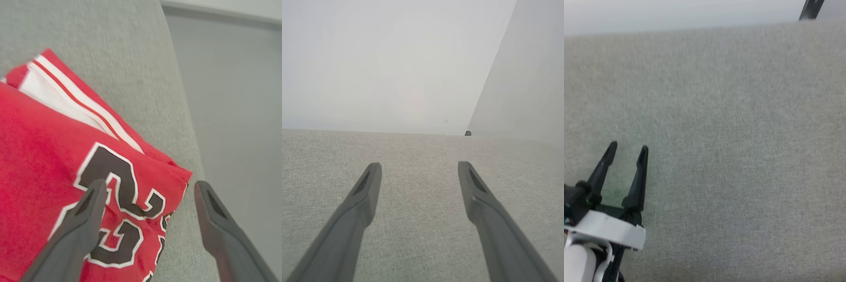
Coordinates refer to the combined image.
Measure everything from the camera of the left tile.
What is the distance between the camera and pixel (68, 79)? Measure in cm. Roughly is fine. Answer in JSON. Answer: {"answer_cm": 21}
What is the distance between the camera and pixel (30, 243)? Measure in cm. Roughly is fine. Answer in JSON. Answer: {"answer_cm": 15}
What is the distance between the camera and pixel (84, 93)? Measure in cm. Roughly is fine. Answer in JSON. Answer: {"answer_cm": 21}
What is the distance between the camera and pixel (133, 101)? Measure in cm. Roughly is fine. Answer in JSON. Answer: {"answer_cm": 23}
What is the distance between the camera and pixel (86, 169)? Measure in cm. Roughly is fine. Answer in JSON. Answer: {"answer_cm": 17}
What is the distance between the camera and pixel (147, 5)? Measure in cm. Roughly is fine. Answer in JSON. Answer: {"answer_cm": 29}
